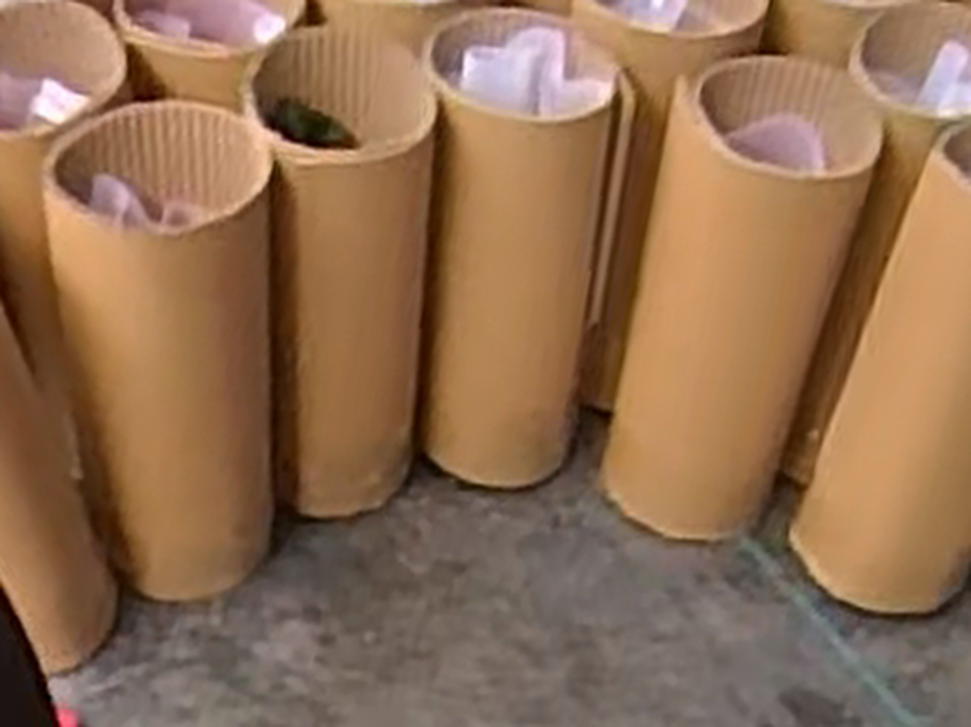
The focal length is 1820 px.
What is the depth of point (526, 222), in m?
0.90
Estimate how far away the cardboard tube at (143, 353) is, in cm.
89.5
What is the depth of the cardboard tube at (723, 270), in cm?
93.9
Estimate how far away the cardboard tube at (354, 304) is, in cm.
92.6
